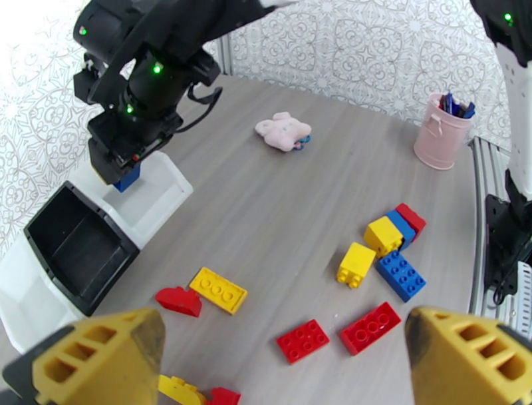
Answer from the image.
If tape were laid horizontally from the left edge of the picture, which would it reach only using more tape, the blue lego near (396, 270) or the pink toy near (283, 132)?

the blue lego

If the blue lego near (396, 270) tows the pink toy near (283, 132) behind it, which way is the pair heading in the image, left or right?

right

